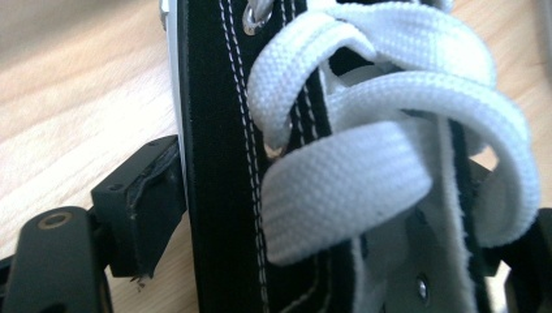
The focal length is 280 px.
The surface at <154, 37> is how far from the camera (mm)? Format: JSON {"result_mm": 130}
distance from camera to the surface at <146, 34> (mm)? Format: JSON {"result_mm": 130}
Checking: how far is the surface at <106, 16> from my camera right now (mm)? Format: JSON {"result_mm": 126}
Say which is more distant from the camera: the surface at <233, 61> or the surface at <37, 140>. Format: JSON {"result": "surface at <37, 140>"}
